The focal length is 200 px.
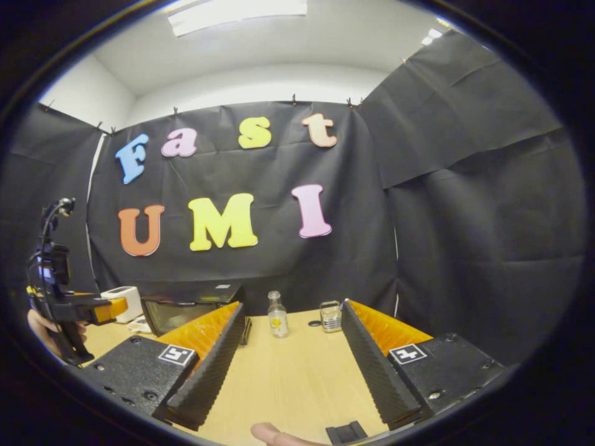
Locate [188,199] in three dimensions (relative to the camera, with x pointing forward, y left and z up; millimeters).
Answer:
(932, 577, 143)

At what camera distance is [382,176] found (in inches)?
42.21

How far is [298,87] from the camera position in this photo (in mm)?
1152

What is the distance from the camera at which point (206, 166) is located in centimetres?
97.7

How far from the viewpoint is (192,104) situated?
1027 millimetres

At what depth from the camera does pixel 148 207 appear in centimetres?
86.1

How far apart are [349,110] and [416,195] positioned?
813mm

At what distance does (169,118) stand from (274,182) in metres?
0.927

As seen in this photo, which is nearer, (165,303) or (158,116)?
(165,303)

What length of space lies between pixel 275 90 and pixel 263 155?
26.87 inches

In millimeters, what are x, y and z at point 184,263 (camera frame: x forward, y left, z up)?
(873, 573, -232)

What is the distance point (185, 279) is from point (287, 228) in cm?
61.2

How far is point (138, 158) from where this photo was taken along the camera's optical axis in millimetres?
860

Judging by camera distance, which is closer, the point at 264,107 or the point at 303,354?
the point at 303,354

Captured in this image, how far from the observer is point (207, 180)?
969mm

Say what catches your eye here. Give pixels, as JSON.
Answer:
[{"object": "oven", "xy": [189, 306]}]

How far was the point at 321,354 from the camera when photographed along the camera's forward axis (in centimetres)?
46.6

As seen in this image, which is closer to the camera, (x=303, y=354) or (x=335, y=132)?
(x=303, y=354)
